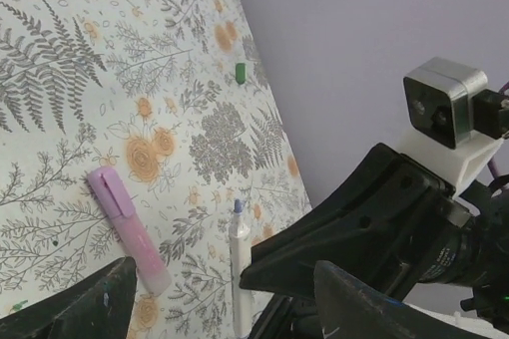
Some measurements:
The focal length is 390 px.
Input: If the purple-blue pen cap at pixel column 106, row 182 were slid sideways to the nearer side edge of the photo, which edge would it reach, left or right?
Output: left
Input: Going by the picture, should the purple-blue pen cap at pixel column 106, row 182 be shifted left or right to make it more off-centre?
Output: left
